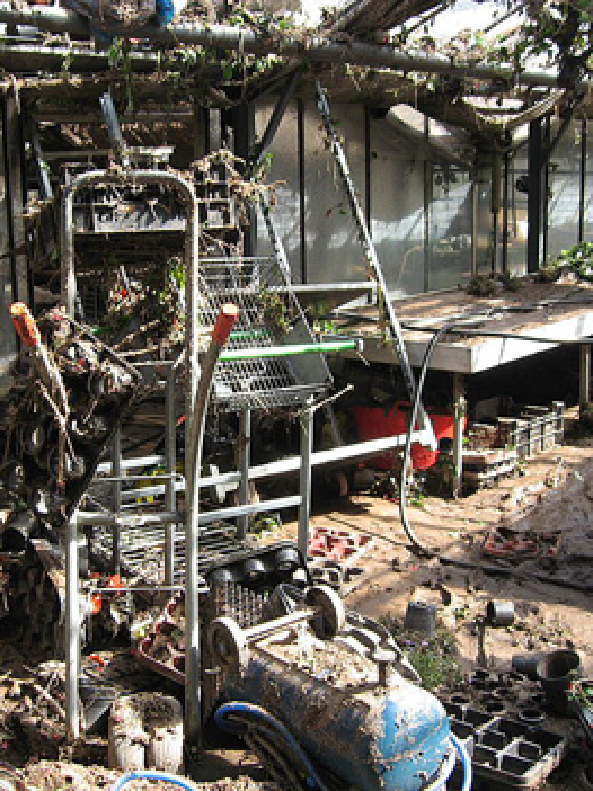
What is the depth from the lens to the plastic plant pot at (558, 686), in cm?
545.7
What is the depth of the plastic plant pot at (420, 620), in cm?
625.0
